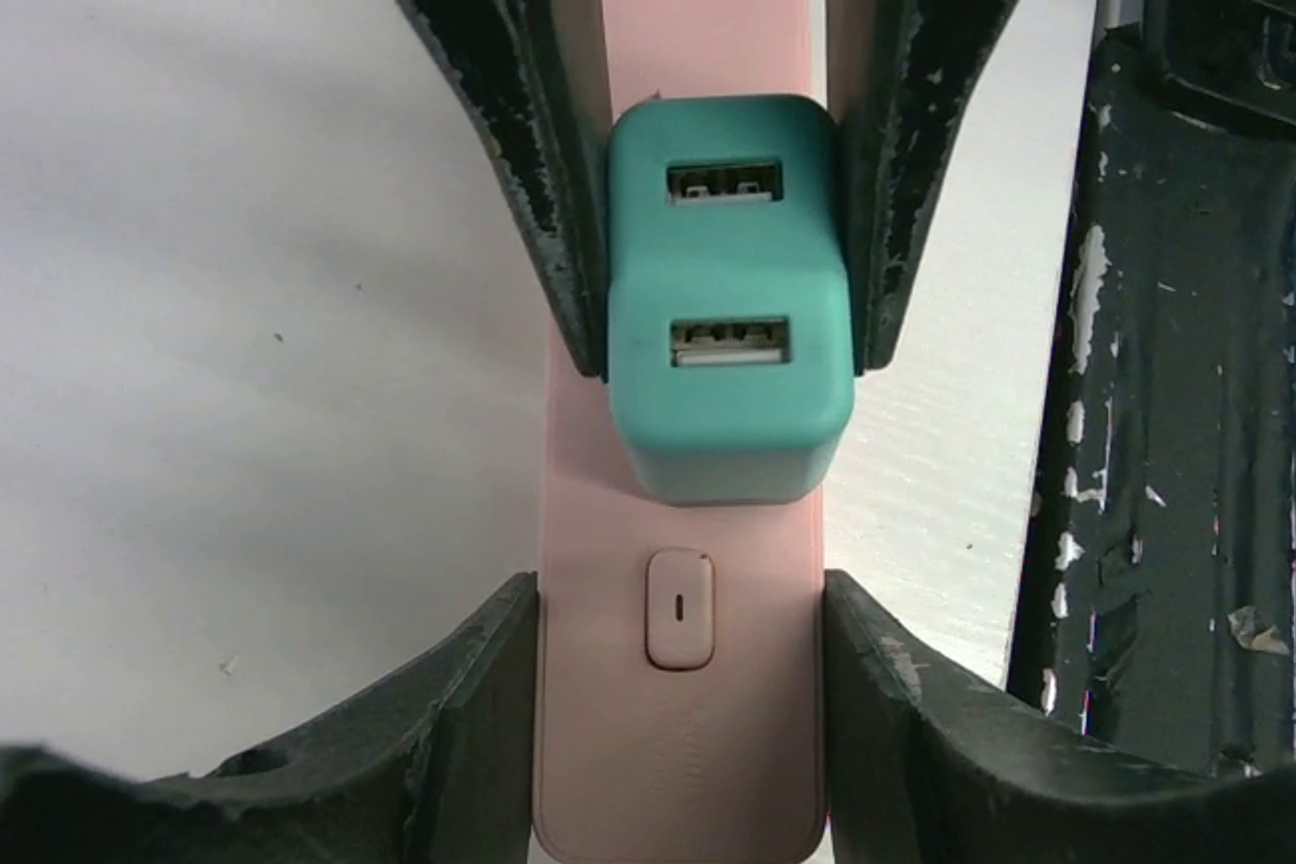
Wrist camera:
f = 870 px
> If depth keying removed only the more distant of the switch and the teal plug, would the teal plug stay in the picture?
yes
> If the teal plug and the switch were towed in a line straight toward the camera, would the teal plug be in front?
yes
> If a loop walks image rows from top to bottom, which of the pink power strip or the switch does it hit first?
the switch
